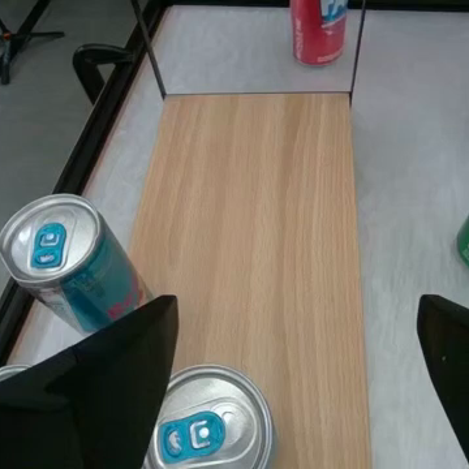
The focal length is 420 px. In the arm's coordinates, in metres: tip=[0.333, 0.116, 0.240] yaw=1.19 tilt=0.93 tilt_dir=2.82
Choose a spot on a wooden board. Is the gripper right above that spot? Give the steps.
Wooden board: pixel (244, 245)
Going straight down, the gripper lands at: (296, 432)
Gap right in the picture ≈ -0.036 m
Gap up in the picture ≈ 0.146 m
Picture right, in the arm's axes = (cos(yaw), sin(yaw)) = (cos(1.19), sin(1.19)) = (0.372, 0.928)
Picture up, in the arm's axes = (-sin(yaw), cos(yaw)) = (-0.928, 0.372)
Move = gap right × picture right + gap up × picture up = -0.036 × (0.372, 0.928) + 0.146 × (-0.928, 0.372) = (-0.149, 0.021) m
Target = tip + move = (0.333, 0.116) + (-0.149, 0.021) = (0.184, 0.137) m
Length of the move = √((-0.149)² + 0.021²) = 0.150 m
Lined up (within 0.02 m)? 0.150 ≥ 0.02, so no
